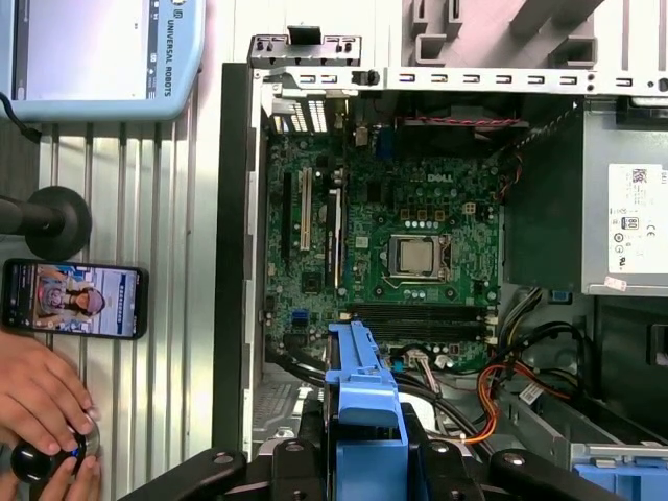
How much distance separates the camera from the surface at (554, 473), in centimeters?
Somewhere near 9.8 cm.
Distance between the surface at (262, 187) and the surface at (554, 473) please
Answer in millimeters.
Somewhere around 322 mm.
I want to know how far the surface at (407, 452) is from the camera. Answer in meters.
0.113 m.
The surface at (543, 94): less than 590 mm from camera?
yes
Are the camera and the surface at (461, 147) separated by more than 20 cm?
yes
